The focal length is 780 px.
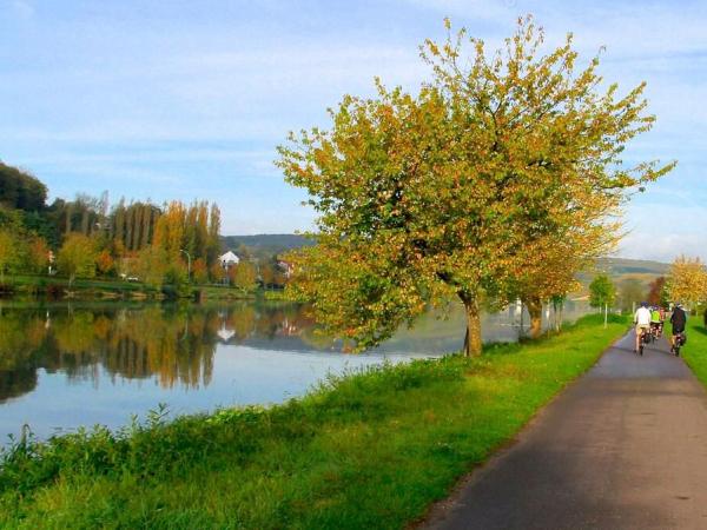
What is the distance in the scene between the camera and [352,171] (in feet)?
61.3

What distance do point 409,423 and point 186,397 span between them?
10452 millimetres

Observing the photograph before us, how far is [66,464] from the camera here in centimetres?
880

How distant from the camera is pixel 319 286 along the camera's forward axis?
65.1 ft

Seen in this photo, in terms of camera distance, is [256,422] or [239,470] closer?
[239,470]

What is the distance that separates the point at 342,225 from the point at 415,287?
2.39 metres

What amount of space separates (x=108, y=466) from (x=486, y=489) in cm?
420

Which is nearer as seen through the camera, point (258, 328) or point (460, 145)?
point (460, 145)

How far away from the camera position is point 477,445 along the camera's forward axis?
9.57 m

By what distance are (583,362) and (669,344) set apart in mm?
12884

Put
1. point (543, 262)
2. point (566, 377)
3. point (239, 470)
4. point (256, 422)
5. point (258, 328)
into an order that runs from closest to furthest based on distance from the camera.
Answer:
point (239, 470) < point (256, 422) < point (566, 377) < point (543, 262) < point (258, 328)

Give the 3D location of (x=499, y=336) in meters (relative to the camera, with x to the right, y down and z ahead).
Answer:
(8.73, 4.28, 46.62)

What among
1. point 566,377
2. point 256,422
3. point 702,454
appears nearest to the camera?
point 702,454

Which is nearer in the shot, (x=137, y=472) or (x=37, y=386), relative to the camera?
(x=137, y=472)

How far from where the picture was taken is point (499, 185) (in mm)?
19375

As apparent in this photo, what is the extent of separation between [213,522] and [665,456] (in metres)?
5.91

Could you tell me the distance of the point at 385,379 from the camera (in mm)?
15516

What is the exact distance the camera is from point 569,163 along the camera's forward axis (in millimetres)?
19766

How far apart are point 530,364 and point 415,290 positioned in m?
3.69

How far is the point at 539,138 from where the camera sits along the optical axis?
1848 centimetres

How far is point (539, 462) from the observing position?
9000mm

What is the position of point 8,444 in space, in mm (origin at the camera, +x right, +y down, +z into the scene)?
(-5852, 3051, 13195)

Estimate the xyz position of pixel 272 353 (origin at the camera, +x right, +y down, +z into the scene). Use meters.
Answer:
(-3.28, 3.62, 31.61)
